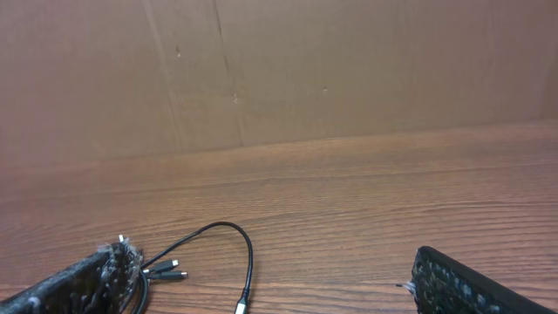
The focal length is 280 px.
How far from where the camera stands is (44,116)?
0.683 metres

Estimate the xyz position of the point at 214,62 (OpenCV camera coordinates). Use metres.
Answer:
(-0.130, -0.194, 0.586)

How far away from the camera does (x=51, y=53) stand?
0.610 m

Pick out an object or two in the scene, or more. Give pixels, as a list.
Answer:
- arcing strand (251,262)

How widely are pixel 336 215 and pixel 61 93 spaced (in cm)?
67.7

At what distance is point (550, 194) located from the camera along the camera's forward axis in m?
0.365

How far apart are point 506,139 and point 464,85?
0.128m

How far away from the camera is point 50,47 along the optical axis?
60.4 cm

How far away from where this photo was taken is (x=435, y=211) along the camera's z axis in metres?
0.370

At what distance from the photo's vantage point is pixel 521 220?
33.5cm

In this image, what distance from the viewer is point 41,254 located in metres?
0.414

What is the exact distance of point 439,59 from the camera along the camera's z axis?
540mm

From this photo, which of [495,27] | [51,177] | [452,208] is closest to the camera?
[452,208]

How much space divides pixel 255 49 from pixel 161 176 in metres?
0.323

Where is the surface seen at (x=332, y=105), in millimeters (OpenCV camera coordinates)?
(119, -107, 599)

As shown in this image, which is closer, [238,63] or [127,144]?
[238,63]

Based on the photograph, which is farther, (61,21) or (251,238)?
(61,21)

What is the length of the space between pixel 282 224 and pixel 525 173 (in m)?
0.367
